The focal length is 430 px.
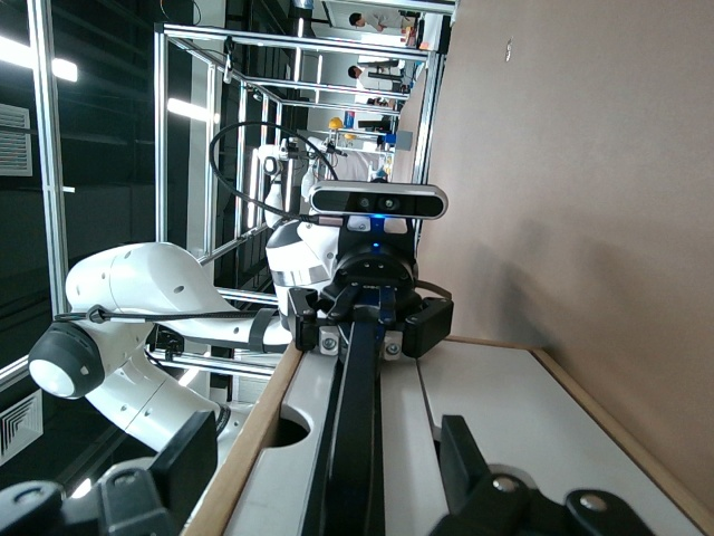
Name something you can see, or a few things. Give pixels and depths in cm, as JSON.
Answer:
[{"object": "handle", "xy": [359, 414], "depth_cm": 16.1}]

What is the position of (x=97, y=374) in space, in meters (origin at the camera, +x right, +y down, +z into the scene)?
(-0.326, 0.130, 0.533)

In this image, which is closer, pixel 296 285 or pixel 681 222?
pixel 681 222

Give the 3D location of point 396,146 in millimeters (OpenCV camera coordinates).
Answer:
(210, -703, 2467)

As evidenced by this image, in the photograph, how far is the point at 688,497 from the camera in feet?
0.61

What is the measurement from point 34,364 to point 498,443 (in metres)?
0.55

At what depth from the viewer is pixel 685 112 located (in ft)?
0.75

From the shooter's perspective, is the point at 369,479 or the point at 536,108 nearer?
the point at 369,479

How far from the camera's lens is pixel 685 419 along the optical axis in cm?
20.4

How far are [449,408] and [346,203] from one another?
0.15 meters

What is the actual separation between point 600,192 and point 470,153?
0.47m

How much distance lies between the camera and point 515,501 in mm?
101

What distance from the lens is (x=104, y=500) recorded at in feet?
0.34

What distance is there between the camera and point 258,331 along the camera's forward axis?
51.6cm

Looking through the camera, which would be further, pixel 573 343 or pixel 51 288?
pixel 51 288

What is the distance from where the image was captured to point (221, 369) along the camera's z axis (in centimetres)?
144.2

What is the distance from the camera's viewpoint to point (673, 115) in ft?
0.78

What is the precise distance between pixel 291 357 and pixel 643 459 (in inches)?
7.79
